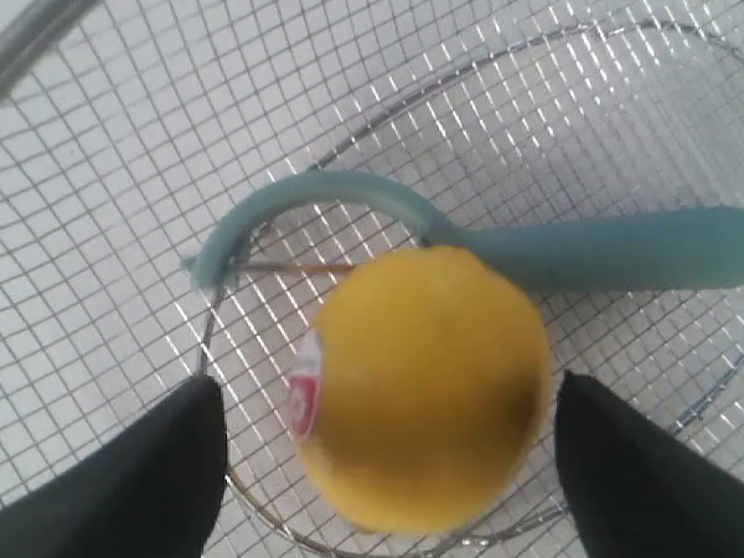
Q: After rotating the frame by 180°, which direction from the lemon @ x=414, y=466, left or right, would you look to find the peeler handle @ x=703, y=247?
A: left
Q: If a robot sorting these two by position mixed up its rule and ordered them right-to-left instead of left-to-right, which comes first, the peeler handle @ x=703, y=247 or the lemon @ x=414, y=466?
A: the peeler handle
